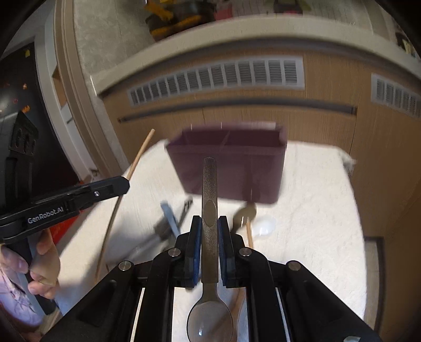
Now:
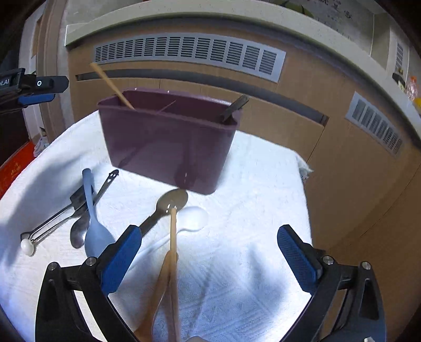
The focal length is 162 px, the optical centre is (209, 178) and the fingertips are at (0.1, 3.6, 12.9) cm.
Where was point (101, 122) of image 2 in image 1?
[172, 162]
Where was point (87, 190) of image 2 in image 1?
[170, 218]
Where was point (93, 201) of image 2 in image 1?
[176, 227]
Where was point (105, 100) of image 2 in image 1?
[171, 143]
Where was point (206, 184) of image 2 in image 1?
[270, 196]
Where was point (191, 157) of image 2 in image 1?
[253, 176]
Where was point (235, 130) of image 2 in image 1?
[285, 149]
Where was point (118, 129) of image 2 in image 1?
[188, 164]
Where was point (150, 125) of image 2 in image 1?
[215, 158]
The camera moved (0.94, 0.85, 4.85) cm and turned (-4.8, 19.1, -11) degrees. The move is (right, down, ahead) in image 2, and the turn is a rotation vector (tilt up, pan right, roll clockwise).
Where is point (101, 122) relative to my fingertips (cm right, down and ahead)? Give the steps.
Same point in image 1: (172, 162)
Lens distortion: too large to triangulate
Depth by eye ≈ 17.9 cm
Right of the camera ≈ -15.0 cm
Down from the camera ≈ -7.8 cm
Offset = (right, down, depth) − fingertips = (-15.0, -7.8, 17.9) − (0.1, 3.6, 12.9) = (-15.1, -11.4, 5.0) cm
Between the fingers? no
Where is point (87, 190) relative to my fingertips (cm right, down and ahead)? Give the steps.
Same point in image 1: (170, 218)
Lens distortion: too large to triangulate
Depth by eye ≈ 17.0 cm
Right of the camera ≈ -16.2 cm
Down from the camera ≈ 1.5 cm
Offset = (right, down, depth) − fingertips = (-16.2, 1.5, 17.0) − (0.1, 3.6, 12.9) = (-16.3, -2.1, 4.1) cm
Between the fingers? no
